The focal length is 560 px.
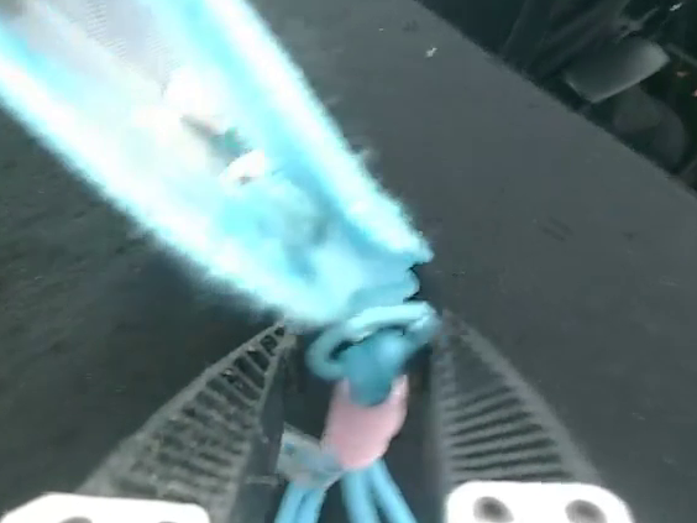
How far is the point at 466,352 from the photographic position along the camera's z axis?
11.8 cm

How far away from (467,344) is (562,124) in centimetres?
32.6

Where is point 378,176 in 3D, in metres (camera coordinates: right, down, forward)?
(0.017, -0.048, 0.313)

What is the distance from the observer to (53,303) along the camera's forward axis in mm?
218

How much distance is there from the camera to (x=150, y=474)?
0.280ft

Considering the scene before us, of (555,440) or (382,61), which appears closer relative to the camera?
(555,440)

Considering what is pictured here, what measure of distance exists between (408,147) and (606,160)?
15.0cm

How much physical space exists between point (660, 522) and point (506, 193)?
0.18m

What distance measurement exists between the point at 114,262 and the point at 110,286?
0.46 inches

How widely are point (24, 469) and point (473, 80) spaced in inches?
13.89

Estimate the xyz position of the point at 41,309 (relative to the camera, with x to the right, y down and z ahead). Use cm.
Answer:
(-11.7, 1.8, 21.6)

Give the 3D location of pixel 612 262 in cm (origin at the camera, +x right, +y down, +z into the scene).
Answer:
(15.2, 0.1, 32.1)

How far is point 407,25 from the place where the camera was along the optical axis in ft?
1.39

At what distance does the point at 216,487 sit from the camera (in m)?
0.09

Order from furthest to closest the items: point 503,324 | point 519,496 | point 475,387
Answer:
point 503,324 > point 475,387 > point 519,496

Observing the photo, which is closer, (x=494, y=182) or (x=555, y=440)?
(x=555, y=440)

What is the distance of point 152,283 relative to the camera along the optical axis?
0.23m

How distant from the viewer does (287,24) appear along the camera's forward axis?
38.0cm

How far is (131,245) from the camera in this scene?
243 mm

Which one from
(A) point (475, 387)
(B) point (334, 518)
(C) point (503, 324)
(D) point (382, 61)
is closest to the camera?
(A) point (475, 387)

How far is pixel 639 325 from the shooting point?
297 millimetres

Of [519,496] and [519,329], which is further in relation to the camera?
[519,329]
